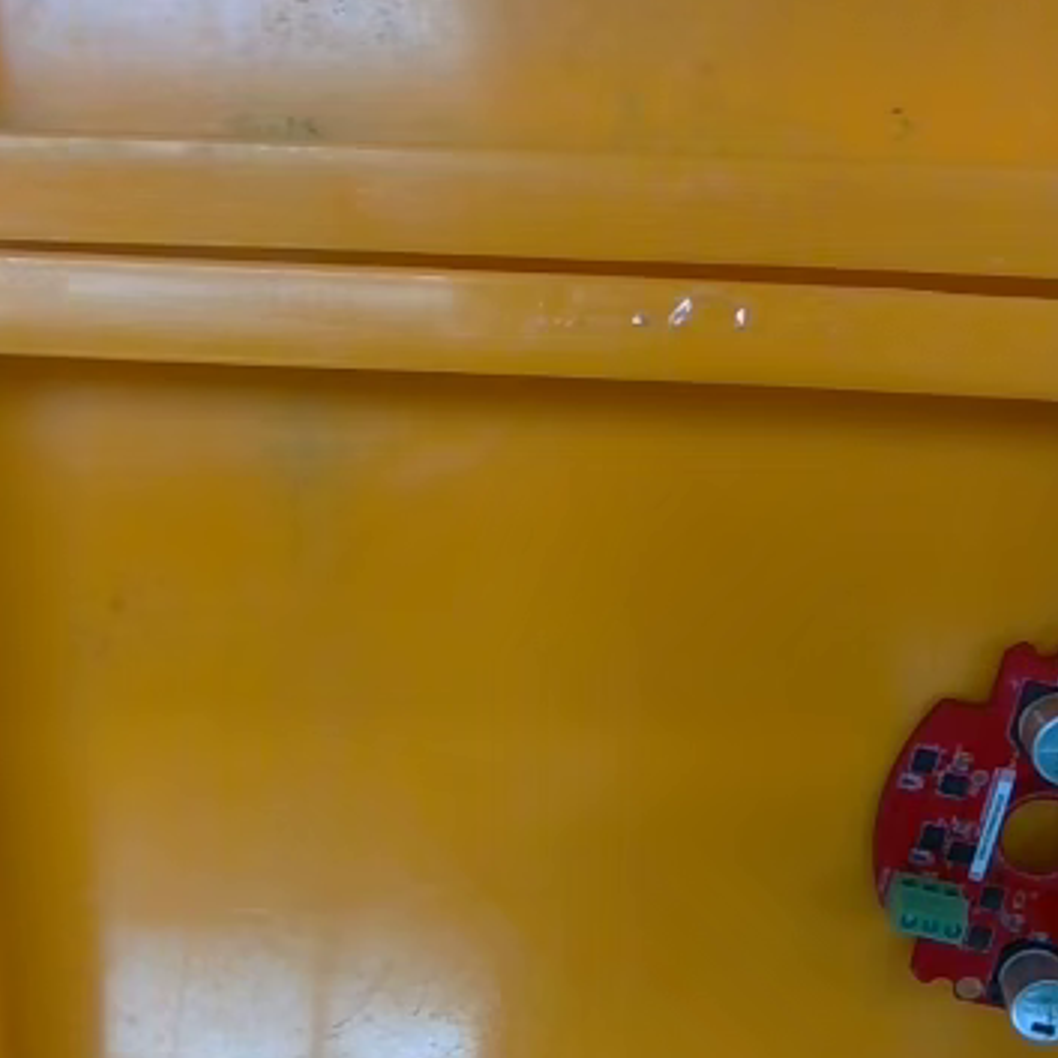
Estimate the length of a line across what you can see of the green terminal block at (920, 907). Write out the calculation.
Real span ≈ 1.8 cm
Edge pixels: (889, 902), (965, 916)
Apparent span = sqrt((965 - 889)^2 + (916 - 902)^2) = 77 px
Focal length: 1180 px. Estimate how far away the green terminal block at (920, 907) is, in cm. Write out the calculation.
Distance = focal length * real span / apparent span = 1180 * 1.8 / 77 = 27.6 cm
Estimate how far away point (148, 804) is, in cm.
26.8
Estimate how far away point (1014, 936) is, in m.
0.275
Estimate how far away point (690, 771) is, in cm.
26.9
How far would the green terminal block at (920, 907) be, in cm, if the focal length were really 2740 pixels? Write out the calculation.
Distance = focal length * real span / apparent span = 2740 * 1.8 / 77 = 64.1 cm
